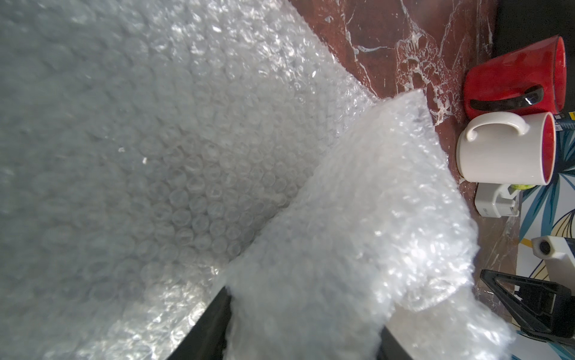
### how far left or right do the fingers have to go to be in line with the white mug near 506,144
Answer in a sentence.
The left-right offset of the white mug near 506,144 with respect to the end effector is 27.6cm right.

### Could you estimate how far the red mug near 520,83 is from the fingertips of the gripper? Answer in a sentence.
The separation between the fingertips and the red mug near 520,83 measures 36.3cm.

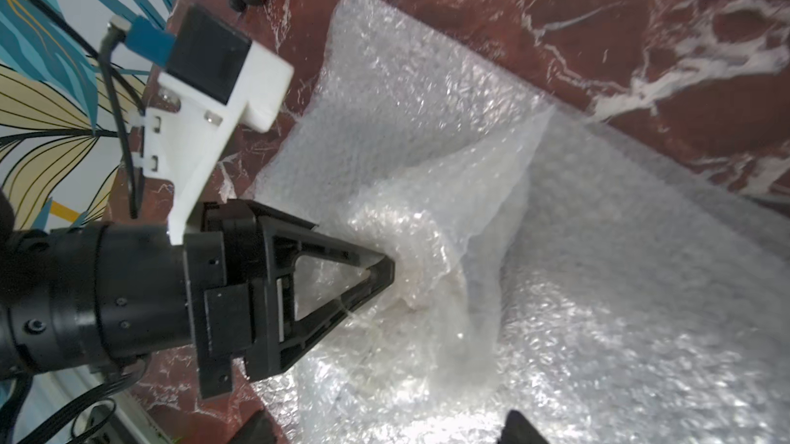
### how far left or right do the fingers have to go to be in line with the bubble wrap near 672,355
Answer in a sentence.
The left-right offset of the bubble wrap with respect to the end effector is 16.2cm right.

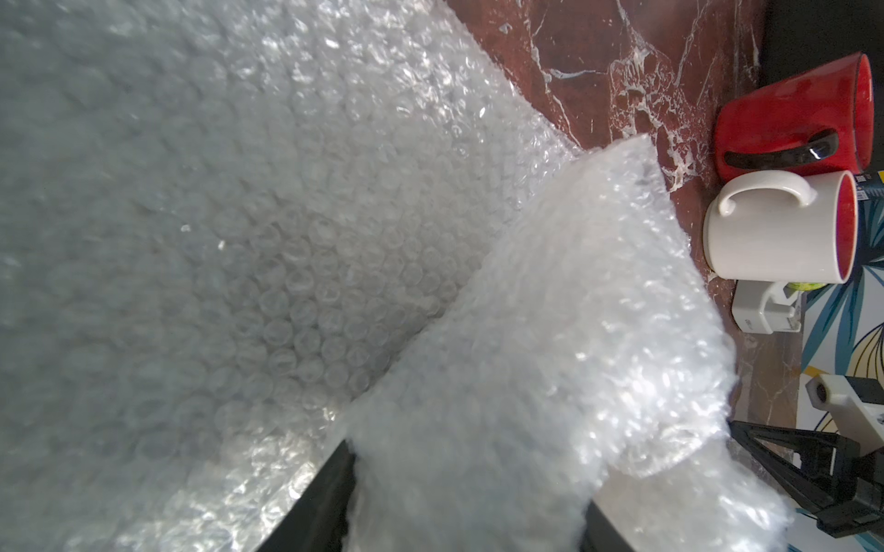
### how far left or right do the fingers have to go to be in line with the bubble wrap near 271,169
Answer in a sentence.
The left-right offset of the bubble wrap near 271,169 with respect to the end effector is 5.6cm left.

